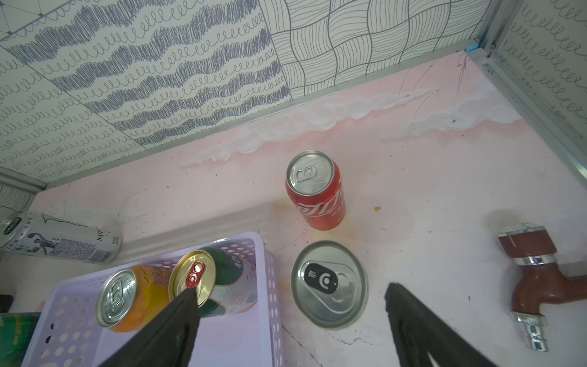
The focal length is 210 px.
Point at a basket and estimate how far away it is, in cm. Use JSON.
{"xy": [241, 339], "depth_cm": 27.5}
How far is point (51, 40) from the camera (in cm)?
33.1
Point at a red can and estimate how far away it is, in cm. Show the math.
Pixel: (315, 180)
Edges: (288, 194), (341, 186)
Size in pixels = sqrt((341 - 288)**2 + (194 - 186)**2) = 54 px
Actual size ~ 5.9 cm
Depth = focal length * actual size / size in pixels = 210 * 5.9 / 54 = 22.9 cm
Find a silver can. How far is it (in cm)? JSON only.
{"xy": [70, 236], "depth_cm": 33.6}
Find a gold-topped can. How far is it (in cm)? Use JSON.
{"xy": [217, 272], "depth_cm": 20.5}
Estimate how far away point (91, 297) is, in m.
0.328
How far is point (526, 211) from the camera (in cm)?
25.0
